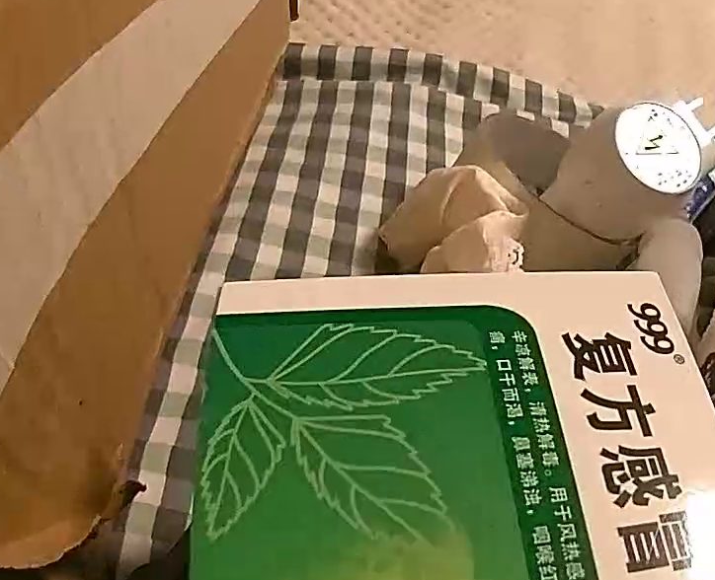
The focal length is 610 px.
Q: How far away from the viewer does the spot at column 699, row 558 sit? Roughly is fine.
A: 7 cm
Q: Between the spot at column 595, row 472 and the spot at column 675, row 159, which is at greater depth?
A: The spot at column 675, row 159
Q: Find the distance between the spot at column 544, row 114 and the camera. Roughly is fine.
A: 29 cm
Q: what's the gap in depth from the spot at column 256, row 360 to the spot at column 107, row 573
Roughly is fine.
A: 5 cm
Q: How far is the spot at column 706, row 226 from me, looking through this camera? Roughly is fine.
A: 23 cm
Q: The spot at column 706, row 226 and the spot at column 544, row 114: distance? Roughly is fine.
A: 10 cm
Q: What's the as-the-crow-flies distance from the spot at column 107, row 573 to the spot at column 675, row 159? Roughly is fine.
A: 21 cm
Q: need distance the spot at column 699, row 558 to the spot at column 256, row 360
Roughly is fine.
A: 7 cm
